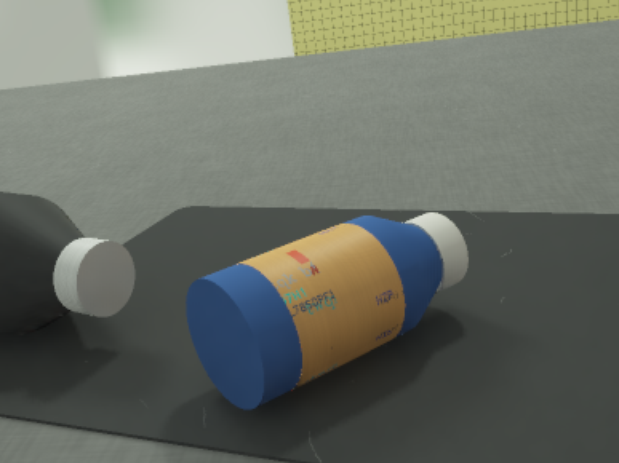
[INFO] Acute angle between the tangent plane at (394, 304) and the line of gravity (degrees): 1
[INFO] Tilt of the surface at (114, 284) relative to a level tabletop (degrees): 90
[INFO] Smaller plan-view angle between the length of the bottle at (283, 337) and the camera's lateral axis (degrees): 38
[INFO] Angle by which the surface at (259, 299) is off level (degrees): 39
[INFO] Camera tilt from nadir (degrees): 70
